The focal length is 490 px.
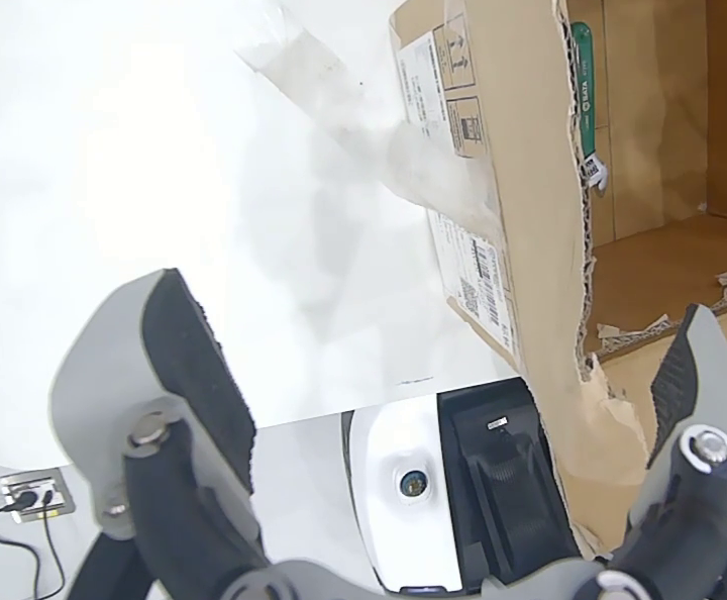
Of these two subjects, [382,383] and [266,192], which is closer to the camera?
[266,192]

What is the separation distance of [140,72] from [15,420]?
11.10 inches

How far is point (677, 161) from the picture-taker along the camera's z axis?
42.7cm

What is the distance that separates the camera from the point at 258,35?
1.126 feet

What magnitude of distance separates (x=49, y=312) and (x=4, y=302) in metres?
0.029

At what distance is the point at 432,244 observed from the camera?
0.418 metres

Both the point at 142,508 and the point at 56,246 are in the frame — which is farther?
the point at 56,246

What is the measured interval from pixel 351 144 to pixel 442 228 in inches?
3.80

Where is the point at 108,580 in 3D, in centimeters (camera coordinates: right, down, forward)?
(-4.1, 4.5, 8.3)

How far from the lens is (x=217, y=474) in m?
0.088

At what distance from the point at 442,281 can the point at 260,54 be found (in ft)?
0.750

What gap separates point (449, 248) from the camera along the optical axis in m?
0.364

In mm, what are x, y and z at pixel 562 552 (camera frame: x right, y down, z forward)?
(393, 505, 911)

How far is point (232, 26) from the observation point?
339 millimetres

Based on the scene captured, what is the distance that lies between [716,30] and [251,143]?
420 mm

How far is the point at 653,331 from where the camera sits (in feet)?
0.981

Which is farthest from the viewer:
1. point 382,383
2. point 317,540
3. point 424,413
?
point 317,540

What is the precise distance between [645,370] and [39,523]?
1.266 meters

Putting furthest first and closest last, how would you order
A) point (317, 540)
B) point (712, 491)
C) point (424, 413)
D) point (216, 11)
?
1. point (317, 540)
2. point (424, 413)
3. point (216, 11)
4. point (712, 491)

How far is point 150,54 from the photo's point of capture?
33.7cm

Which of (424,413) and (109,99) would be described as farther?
(424,413)

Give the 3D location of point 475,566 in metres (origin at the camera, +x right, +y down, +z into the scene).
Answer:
(0.227, 0.550, 0.972)

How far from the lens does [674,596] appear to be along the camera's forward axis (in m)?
0.059
